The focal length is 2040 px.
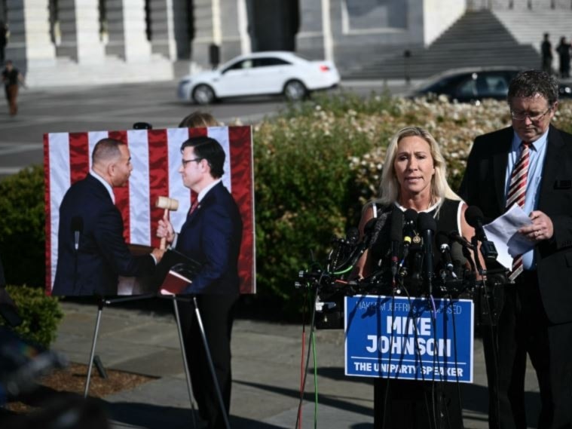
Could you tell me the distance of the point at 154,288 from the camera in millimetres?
12877

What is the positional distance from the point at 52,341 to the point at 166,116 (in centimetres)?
4332

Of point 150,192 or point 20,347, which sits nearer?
point 20,347

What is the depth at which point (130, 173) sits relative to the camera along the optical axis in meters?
13.1

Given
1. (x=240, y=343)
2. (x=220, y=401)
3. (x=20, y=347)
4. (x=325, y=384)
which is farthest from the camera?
(x=240, y=343)

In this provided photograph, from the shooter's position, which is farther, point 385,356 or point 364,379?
point 364,379

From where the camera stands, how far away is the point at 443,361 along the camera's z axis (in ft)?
28.4

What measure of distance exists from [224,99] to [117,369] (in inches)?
2301

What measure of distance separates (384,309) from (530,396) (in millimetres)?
5648

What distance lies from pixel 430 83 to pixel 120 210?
1331 inches

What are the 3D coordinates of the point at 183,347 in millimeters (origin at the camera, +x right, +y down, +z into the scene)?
(-636, 823, 12666)

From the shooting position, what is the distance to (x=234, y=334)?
61.7 feet

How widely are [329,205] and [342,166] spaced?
385 millimetres

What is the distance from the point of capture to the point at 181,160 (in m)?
13.0

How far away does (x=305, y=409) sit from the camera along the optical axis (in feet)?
45.8

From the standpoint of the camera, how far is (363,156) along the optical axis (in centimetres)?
1848

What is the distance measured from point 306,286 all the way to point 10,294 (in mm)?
7674

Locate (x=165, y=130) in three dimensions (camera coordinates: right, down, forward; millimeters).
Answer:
(-767, -532, 12995)

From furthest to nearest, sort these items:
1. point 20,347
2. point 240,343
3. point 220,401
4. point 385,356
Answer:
point 240,343
point 220,401
point 385,356
point 20,347

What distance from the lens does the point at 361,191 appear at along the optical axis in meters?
18.5

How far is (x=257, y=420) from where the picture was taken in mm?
13751

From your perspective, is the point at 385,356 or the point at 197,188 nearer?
the point at 385,356

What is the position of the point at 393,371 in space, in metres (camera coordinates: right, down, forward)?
(0.46, 0.68, 8.83)
